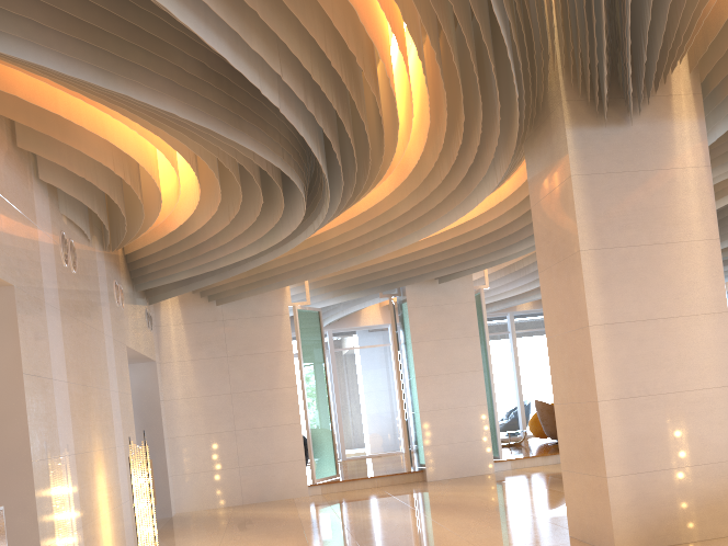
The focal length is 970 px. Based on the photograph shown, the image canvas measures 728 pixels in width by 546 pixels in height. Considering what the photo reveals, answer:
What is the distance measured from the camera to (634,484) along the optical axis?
7671 millimetres

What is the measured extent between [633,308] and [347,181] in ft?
12.7

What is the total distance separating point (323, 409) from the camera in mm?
17965

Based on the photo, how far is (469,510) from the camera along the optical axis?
11887mm

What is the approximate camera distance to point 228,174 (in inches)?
454

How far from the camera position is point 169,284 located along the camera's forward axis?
613 inches

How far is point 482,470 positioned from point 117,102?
37.4ft

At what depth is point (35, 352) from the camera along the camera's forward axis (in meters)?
7.88

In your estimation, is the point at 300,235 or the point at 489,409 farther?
the point at 489,409

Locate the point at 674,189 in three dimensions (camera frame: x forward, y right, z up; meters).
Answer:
(8.08, 2.61, 0.71)

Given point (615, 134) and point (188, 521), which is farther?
point (188, 521)

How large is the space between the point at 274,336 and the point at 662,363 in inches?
410

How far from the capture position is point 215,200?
11.4 meters

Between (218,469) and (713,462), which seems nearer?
(713,462)

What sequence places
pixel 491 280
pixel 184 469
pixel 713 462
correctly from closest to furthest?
1. pixel 713 462
2. pixel 184 469
3. pixel 491 280

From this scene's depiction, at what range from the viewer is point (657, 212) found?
26.4 ft

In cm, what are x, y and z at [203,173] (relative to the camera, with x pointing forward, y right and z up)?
(1194, -188, 115)

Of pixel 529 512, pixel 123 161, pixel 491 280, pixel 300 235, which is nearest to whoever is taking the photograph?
pixel 123 161

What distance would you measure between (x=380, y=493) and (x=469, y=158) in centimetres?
778

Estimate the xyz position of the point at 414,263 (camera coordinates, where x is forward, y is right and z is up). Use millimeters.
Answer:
(16399, 858, 152)

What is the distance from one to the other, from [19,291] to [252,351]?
9.84 meters

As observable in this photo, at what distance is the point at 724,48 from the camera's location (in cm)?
750

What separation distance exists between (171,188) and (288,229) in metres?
1.54
